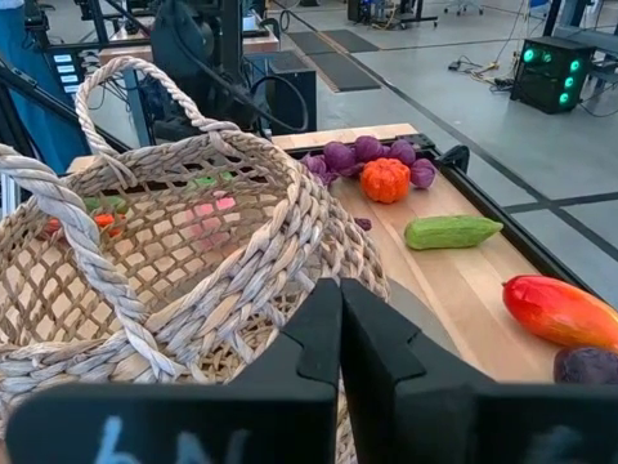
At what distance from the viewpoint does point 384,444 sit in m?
0.068

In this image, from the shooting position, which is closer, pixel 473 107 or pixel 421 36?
pixel 473 107

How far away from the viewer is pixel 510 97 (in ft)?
12.204

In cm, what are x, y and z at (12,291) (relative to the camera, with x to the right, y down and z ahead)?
(-22.0, 4.5, 29.8)

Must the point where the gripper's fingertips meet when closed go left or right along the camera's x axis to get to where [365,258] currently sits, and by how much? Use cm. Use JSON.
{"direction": "right", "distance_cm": 3.3}

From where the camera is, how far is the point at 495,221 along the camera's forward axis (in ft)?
2.074

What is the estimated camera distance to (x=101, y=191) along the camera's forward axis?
1.390 ft

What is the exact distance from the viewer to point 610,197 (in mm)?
2317

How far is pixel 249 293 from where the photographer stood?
21.5 cm

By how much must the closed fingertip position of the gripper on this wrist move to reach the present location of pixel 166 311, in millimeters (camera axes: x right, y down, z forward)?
(-76, 20, 90)

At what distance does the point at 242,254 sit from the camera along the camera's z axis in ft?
0.709

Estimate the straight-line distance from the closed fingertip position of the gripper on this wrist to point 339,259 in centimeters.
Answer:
15.3

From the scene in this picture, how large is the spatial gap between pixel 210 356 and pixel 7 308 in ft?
0.609

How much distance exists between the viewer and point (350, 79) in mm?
4135

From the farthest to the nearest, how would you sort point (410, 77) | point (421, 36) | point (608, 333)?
point (421, 36) → point (410, 77) → point (608, 333)

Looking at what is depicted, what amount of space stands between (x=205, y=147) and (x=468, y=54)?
5.029 meters

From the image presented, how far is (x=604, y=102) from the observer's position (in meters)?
3.525

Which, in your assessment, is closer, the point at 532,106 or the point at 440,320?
the point at 440,320

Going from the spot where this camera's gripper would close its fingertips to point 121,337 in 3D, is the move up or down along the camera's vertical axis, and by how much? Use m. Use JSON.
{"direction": "down", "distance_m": 0.031}

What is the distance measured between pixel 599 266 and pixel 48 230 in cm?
211.2

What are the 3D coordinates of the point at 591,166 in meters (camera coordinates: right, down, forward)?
(1.752, -0.403, 2.623)

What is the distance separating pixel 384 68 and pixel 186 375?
15.559ft

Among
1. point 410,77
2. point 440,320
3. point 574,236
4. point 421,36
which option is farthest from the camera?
point 421,36

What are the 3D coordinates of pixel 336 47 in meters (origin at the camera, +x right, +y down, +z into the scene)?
(0.334, -2.262, 5.093)

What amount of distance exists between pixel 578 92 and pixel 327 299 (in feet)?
13.287

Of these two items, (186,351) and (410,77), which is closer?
(186,351)

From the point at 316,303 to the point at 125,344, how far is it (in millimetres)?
141
